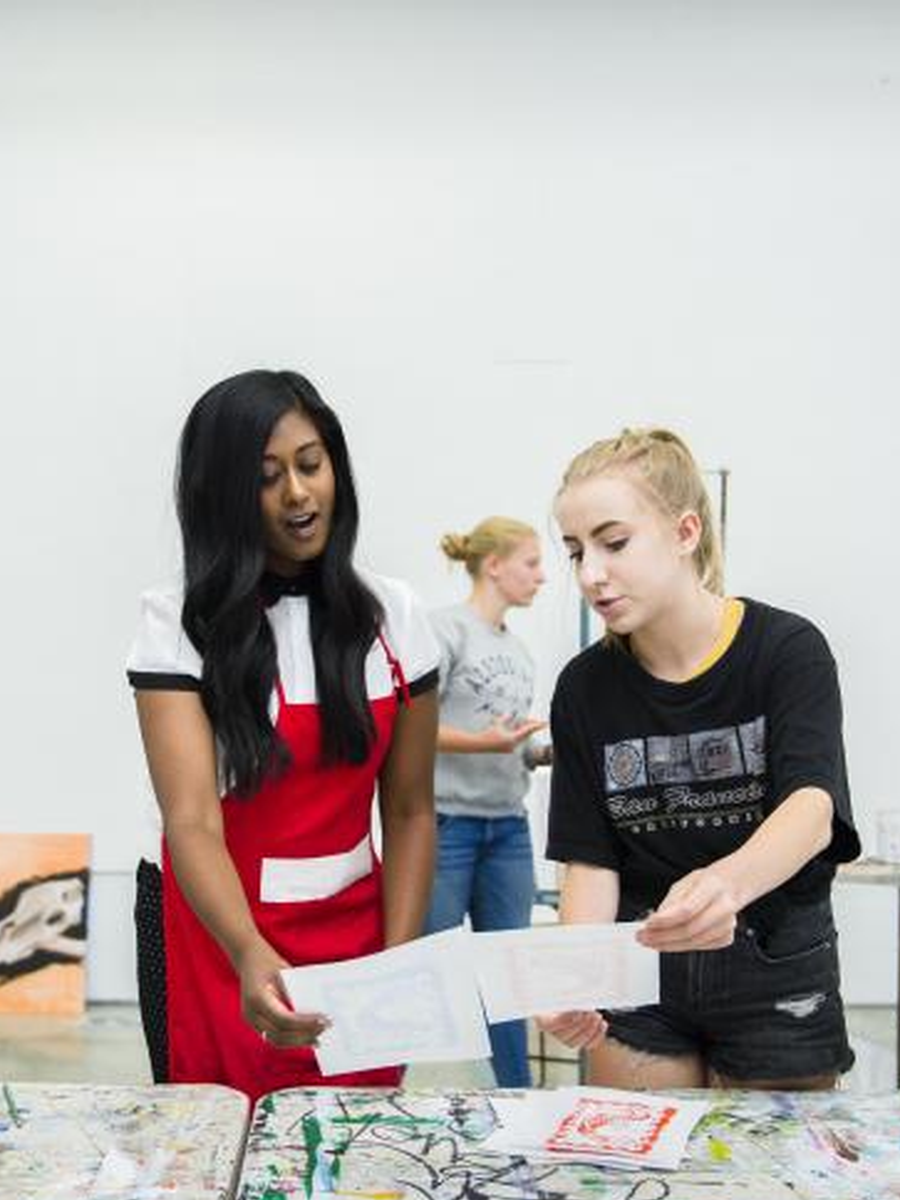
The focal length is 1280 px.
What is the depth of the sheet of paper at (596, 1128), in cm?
126.8
